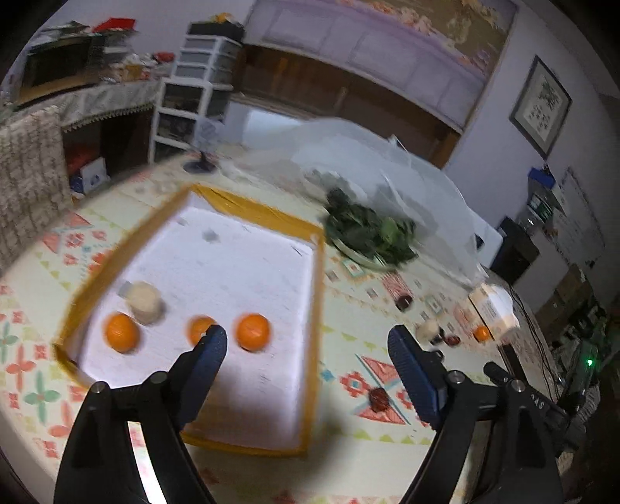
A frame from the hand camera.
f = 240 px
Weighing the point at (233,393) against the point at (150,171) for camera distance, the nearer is the point at (233,393).
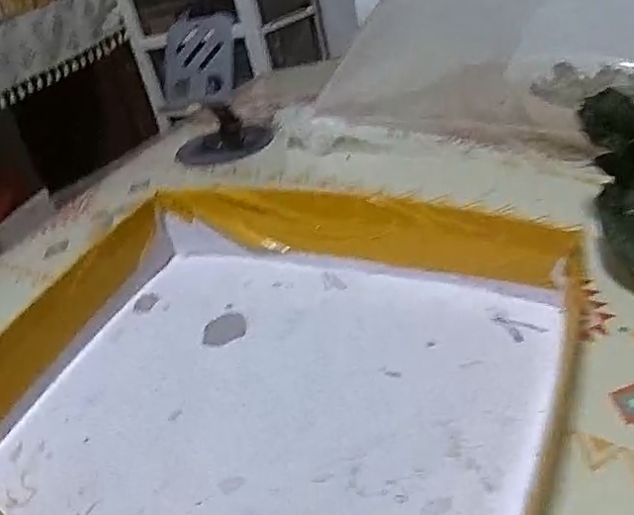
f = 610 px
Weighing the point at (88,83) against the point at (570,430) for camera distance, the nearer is the point at (570,430).
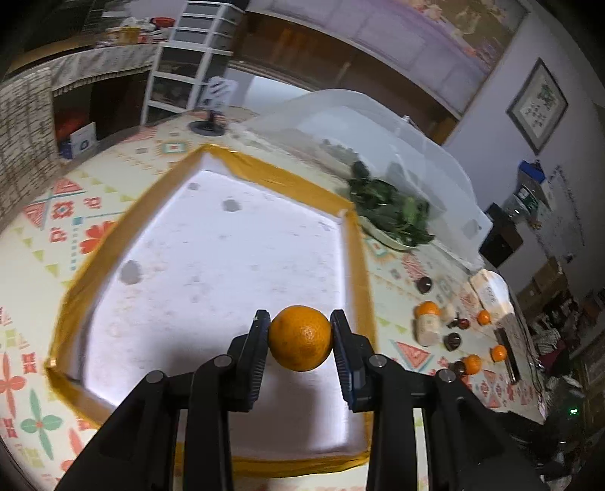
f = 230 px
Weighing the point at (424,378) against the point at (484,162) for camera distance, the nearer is the point at (424,378).
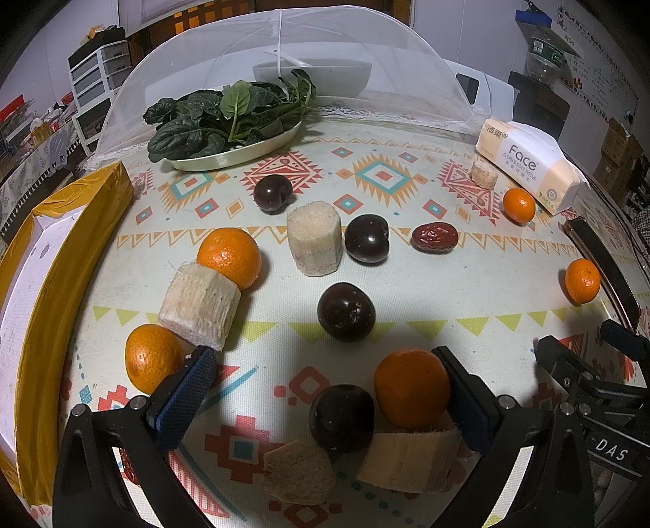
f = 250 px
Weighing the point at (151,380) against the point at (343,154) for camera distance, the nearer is the point at (151,380).
